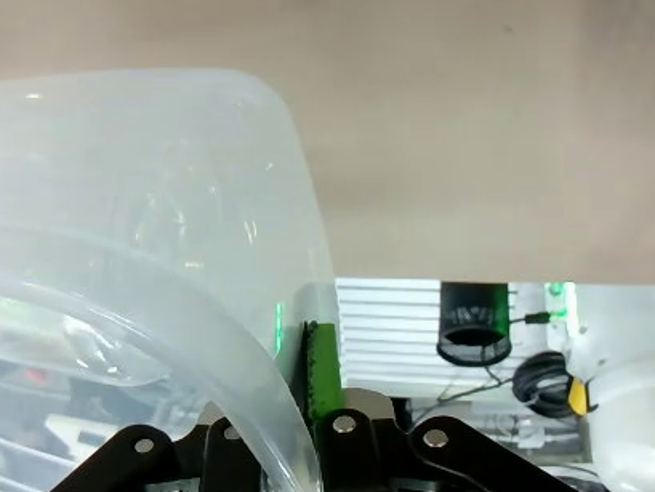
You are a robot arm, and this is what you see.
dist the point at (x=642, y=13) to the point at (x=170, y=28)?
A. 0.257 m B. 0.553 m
A. 0.257 m
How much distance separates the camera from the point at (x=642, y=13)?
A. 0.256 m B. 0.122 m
A. 0.256 m
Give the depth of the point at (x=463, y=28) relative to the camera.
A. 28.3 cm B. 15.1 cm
A. 28.3 cm
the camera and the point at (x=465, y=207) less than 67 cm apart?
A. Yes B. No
A. Yes
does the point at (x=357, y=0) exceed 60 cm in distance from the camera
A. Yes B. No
B. No
